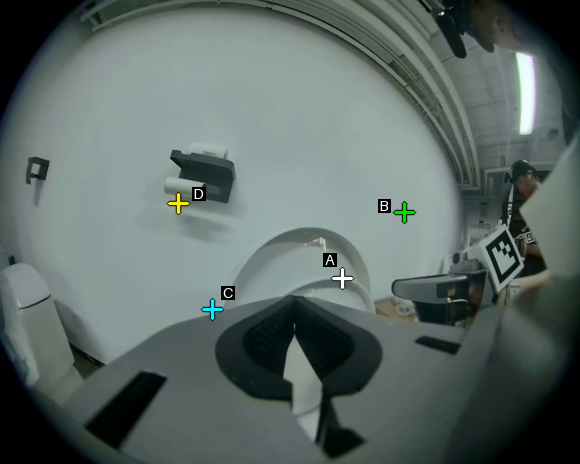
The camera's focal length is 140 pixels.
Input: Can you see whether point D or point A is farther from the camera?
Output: Point D
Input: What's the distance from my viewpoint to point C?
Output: About 385 mm
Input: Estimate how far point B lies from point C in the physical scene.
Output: About 1071 mm
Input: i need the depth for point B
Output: About 697 mm
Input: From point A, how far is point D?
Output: About 474 mm
